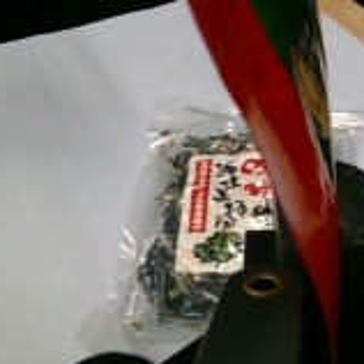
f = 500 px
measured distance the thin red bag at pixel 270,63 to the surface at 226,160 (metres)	0.36
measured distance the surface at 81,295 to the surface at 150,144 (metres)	0.15
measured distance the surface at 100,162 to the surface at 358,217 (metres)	0.39
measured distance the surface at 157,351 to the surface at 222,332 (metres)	0.26
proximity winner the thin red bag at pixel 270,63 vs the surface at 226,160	thin red bag at pixel 270,63
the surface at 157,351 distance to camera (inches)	12
